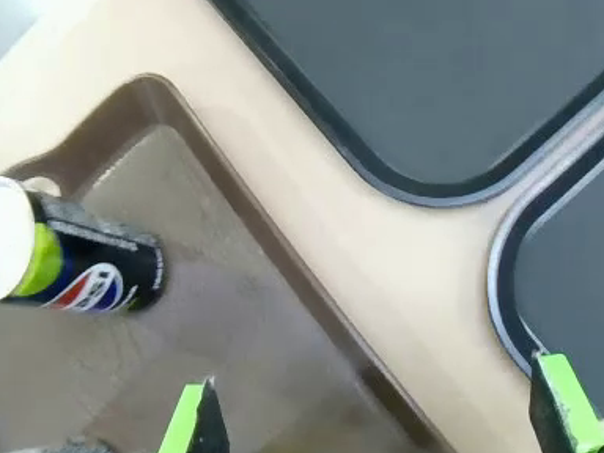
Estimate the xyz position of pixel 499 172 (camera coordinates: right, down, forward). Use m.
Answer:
(0.099, -0.027, 0.273)

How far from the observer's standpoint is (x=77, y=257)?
0.234m

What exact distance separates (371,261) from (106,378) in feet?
0.570

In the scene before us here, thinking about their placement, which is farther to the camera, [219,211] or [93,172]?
[93,172]

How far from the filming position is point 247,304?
30.2 cm

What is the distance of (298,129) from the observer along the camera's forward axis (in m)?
0.307

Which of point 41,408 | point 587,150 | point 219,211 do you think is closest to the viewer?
point 587,150

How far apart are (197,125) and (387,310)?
14.2 cm

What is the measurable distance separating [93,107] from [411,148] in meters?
0.205

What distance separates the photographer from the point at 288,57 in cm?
31.0

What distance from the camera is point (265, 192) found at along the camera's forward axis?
1.011 feet

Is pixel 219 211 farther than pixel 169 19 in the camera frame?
No

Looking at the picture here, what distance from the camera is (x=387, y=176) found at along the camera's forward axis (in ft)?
0.945

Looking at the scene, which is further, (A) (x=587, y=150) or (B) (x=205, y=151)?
(B) (x=205, y=151)

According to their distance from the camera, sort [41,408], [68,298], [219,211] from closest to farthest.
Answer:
[68,298]
[219,211]
[41,408]

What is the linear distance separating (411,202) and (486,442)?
12.9 cm

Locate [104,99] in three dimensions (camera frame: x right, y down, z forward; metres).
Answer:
(-0.118, -0.073, 0.318)

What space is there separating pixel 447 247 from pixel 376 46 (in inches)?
4.53

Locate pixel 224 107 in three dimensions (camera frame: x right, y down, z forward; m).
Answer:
(-0.045, -0.068, 0.321)

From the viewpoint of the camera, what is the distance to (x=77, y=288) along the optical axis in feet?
0.792

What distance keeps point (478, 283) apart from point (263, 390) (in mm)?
125

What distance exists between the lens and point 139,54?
0.343m

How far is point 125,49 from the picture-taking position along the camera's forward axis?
1.138ft
